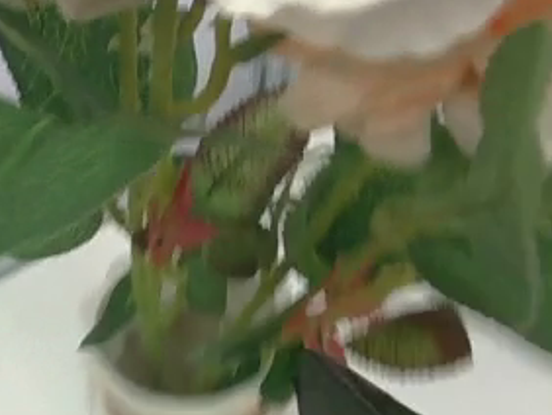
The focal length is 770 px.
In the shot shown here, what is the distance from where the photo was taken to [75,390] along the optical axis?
1.554 ft

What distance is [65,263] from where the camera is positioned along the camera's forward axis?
54.1cm

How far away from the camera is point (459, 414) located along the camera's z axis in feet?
1.62

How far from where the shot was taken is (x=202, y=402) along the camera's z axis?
204 mm

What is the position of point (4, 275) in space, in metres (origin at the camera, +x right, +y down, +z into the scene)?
(-0.193, 0.047, 0.527)

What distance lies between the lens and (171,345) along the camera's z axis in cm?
19.8

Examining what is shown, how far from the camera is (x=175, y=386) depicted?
0.675 ft

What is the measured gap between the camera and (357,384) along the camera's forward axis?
0.406 ft

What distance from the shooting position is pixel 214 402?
0.20 m

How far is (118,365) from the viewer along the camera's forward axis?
0.695 ft

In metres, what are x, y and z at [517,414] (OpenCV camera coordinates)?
(0.149, 0.129, 0.499)
